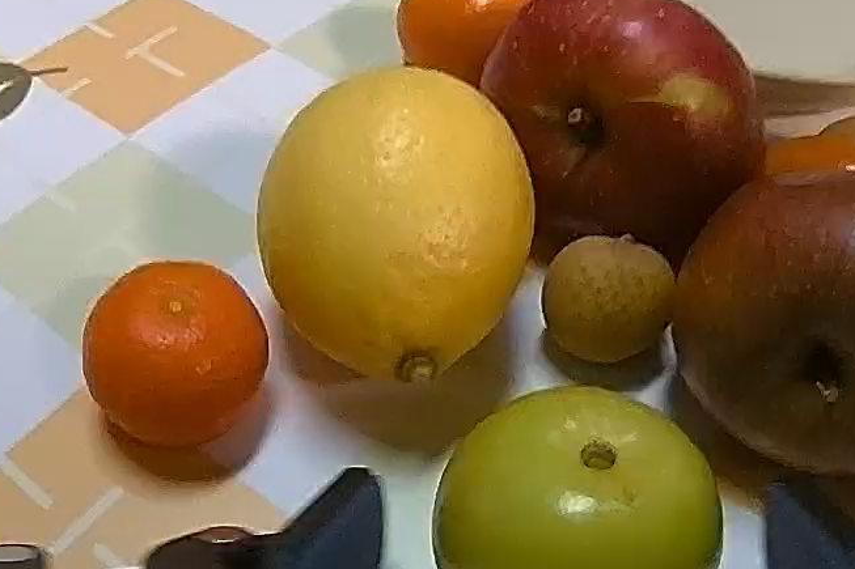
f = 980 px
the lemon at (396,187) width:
5 centimetres.
